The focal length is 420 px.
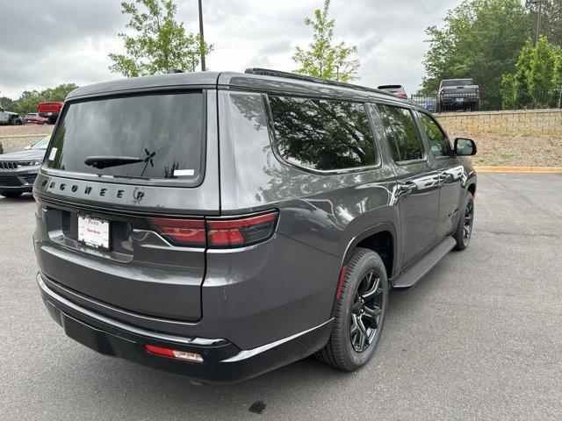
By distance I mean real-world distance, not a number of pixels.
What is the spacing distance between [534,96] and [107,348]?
22.8 meters

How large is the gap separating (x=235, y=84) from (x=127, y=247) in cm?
95

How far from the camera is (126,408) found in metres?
2.42

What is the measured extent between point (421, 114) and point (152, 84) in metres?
2.97

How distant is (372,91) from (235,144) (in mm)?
1774

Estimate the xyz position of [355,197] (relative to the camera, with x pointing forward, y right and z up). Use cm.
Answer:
(252, 45, 8)

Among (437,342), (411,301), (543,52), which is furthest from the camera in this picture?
(543,52)

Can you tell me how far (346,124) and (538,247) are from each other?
3.99 meters

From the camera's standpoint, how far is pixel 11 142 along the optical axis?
21.1 meters

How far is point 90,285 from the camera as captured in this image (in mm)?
2184

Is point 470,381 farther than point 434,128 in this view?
No

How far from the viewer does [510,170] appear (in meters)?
12.9

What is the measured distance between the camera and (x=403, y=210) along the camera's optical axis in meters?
3.15

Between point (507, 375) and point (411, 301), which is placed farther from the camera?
point (411, 301)

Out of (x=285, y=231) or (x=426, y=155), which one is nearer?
(x=285, y=231)

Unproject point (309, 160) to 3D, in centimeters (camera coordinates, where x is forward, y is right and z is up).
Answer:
(229, 16, 28)

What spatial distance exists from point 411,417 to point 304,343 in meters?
0.73

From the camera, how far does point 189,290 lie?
1840 millimetres

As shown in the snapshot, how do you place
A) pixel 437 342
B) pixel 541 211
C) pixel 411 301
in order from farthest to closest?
1. pixel 541 211
2. pixel 411 301
3. pixel 437 342

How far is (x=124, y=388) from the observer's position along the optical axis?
260 cm

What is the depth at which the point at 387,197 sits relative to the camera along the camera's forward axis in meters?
2.89

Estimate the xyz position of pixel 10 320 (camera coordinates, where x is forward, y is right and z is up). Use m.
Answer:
(3.50, -2.28, -0.93)

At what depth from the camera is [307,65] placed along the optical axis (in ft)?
56.5
